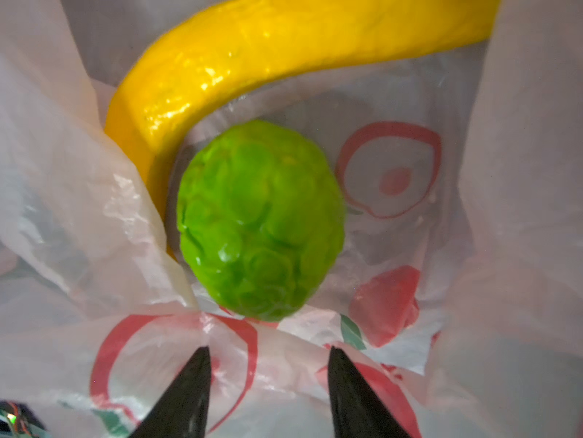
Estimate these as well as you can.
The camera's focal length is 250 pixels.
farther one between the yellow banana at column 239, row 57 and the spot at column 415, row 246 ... the spot at column 415, row 246
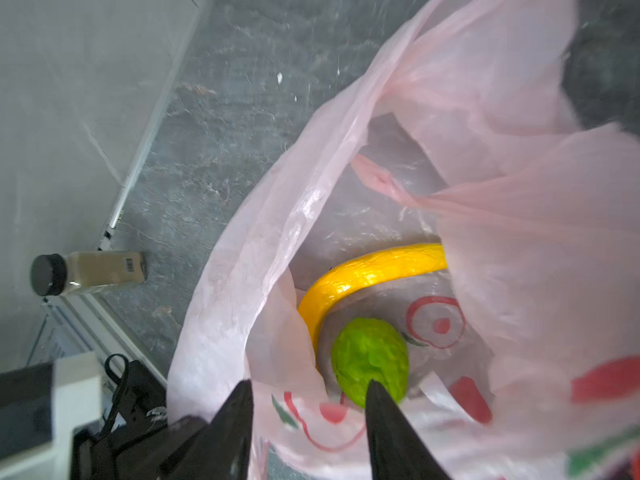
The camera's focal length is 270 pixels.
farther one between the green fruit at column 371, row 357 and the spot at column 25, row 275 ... the spot at column 25, row 275
